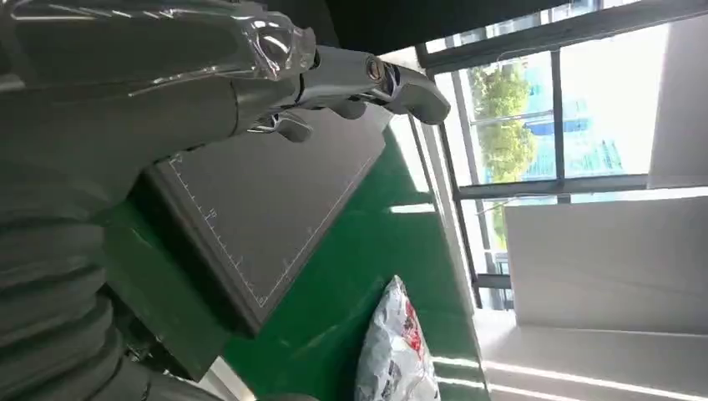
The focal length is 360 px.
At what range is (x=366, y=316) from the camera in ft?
1.889

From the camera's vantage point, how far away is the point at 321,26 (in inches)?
16.83

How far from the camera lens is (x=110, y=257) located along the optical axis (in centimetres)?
24.0
